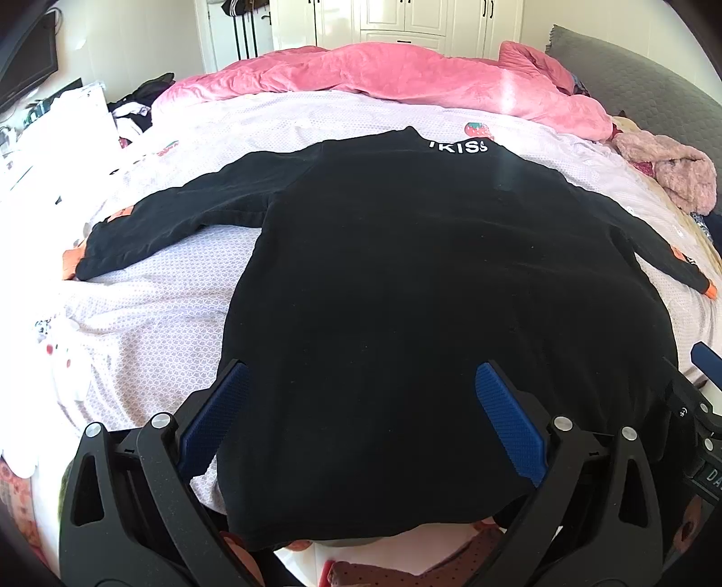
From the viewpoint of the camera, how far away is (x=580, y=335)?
0.16m

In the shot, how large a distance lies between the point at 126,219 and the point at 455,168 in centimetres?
42.2

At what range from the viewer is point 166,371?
152 mm

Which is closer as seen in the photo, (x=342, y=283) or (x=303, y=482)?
(x=303, y=482)

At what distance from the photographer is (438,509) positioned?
10.6 centimetres

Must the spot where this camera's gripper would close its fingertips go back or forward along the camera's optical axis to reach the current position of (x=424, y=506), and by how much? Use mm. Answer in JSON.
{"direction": "back", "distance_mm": 23}

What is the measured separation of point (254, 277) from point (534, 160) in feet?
1.45

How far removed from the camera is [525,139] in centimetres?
40.2

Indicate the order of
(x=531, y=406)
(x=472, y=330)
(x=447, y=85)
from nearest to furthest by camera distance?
(x=531, y=406) → (x=472, y=330) → (x=447, y=85)

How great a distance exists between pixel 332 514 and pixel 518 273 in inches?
8.14

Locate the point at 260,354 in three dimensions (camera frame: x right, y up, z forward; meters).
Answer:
(-0.060, -0.039, 0.155)

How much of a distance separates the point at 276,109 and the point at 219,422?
1.859 ft

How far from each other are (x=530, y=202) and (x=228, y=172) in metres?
0.36

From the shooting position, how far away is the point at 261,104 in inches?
19.01

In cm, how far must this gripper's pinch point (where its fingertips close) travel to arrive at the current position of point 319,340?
4.1

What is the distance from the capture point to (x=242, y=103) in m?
0.50

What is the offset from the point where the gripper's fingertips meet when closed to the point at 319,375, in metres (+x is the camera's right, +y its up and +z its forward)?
(-0.023, -0.015, 0.020)

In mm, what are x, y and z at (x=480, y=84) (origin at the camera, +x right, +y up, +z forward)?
(252, 428, 427)

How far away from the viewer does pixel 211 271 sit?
0.20m

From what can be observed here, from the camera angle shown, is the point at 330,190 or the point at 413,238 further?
the point at 330,190

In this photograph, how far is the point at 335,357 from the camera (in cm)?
15.7

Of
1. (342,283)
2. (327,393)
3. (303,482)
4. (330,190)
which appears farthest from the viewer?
(330,190)

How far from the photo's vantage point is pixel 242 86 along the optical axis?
594 mm

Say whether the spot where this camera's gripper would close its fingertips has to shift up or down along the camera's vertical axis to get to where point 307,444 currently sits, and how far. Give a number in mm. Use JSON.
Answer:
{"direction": "down", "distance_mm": 48}

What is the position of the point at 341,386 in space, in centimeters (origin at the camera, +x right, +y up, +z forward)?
(-1.1, -5.5, 14.7)

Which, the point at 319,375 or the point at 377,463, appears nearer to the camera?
the point at 377,463

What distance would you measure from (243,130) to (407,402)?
0.48 m
